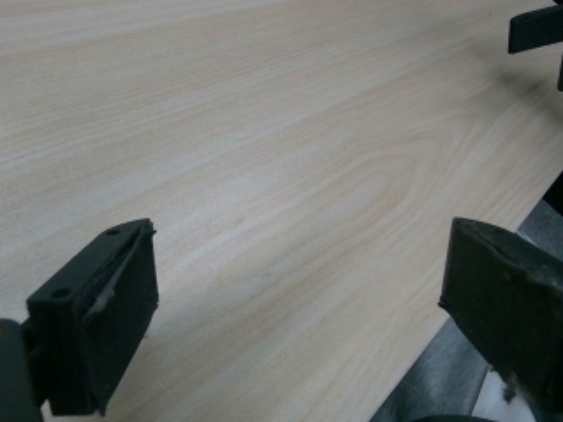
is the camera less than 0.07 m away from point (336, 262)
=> Nope
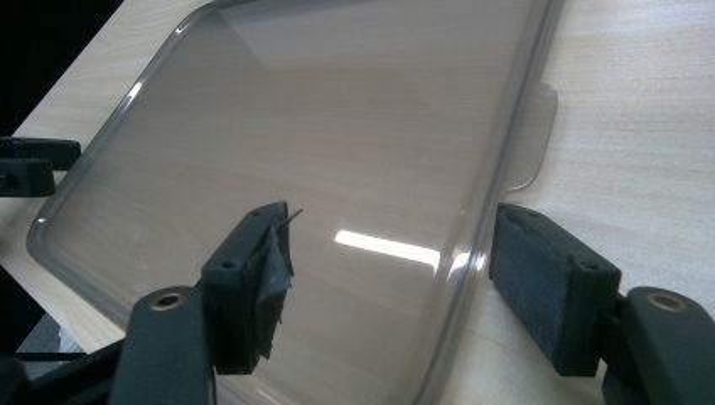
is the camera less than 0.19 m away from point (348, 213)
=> Yep
